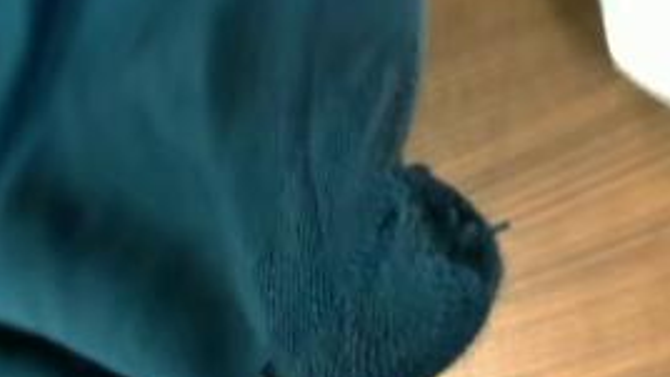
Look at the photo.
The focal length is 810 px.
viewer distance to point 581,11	0.205 m.
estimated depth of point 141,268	0.246 m.
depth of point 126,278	0.248 m.
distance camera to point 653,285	0.230 m.
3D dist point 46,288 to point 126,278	0.028 m.
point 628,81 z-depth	0.209 m.
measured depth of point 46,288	0.256 m.
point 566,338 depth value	0.243 m.
